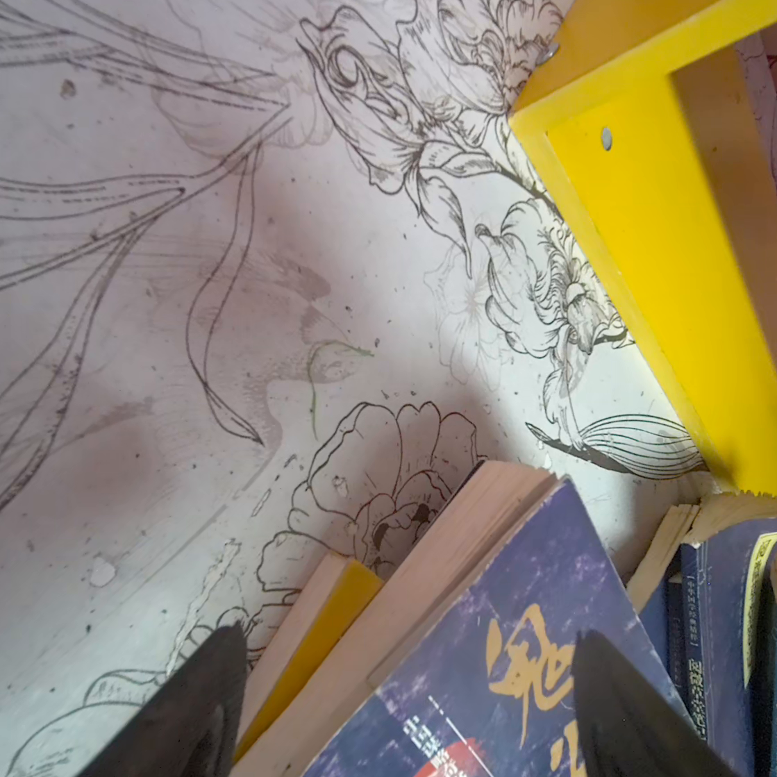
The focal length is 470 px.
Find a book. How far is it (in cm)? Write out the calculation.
Pixel: (343, 583)
Opposite edges: (271, 639), (312, 672)
Span in the image = √((312 − 271)² + (672 − 639)²) = 53 px
Real span ≈ 1.6 cm
Distance = focal length × real span ÷ span in the image = 470 × 1.6 ÷ 53 = 14.2 cm
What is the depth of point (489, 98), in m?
0.187
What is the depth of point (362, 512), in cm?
15.8
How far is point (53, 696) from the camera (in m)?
0.109
